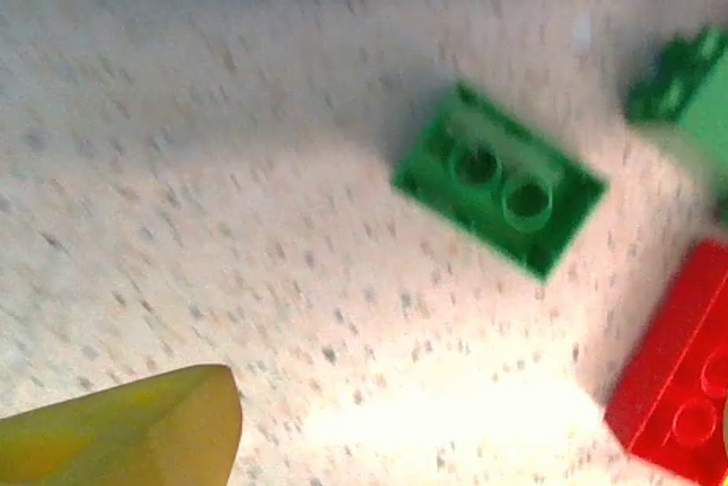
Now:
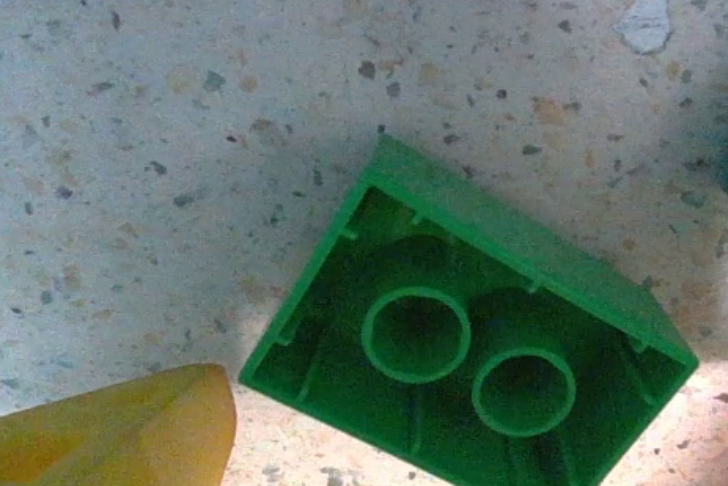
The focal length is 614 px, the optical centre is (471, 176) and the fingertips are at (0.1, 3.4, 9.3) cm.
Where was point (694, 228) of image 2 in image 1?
[609, 144]
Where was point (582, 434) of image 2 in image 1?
[556, 235]
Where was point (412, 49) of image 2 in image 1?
[466, 46]
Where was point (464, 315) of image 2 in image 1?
[499, 159]
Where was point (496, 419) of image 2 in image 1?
[513, 221]
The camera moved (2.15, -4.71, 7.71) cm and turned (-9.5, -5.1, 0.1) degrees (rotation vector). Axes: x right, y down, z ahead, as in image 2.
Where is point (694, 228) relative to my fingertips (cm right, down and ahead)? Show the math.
Match in image 1: (609, 144)
Lens distortion: small
Corrected for the turn = (609, 144) rotated by (9.5, 5.1, -0.1) degrees = (672, 38)
Shift in y = 38 − 228 = -190 px
Pixels from centre = 38 − 176 = -138 px
Depth = (focal length × move down − pixels from centre × move ahead) / shift = (614 × (-4.71) − (-138) × 7.71) / (-190) = (-2891.94 − (-1063.98)) / (-190) = -1827.96 / (-190) = 9.6 cm
Right of the camera = (x − centre x) × depth / focal length = (694 − 471) × 9.6 / 614 = 3.5 cm
Down from the camera = (y − centre y) × depth / focal length = (228 − 176) × 9.6 / 614 = 0.8 cm
Offset = (right, down, depth) − fingertips = (3.5, 0.8, 9.6) − (0.1, 3.4, 9.3) = (3.4, -2.6, 0.3) cm
Between the fingers? no
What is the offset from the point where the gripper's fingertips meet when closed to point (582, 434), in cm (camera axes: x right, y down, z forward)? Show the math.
Match in image 1: (556, 235)
Lens distortion: small
Corrected for the turn = (556, 235) rotated by (9.5, 5.1, -0.1) degrees = (612, 133)
Shift in y = 133 − 434 = -301 px
Pixels from centre = 133 − 176 = -43 px
Depth = (focal length × move down − pixels from centre × move ahead) / shift = (614 × (-4.71) − (-43) × 7.71) / (-301) = (-2891.94 − (-331.53)) / (-301) = -2560.41 / (-301) = 8.5 cm
Right of the camera = (x − centre x) × depth / focal length = (582 − 471) × 8.5 / 614 = 1.5 cm
Down from the camera = (y − centre y) × depth / focal length = (434 − 176) × 8.5 / 614 = 3.6 cm
Offset = (right, down, depth) − fingertips = (1.5, 3.6, 8.5) − (0.1, 3.4, 9.3) = (1.4, 0.2, -0.8) cm
Between the fingers? yes
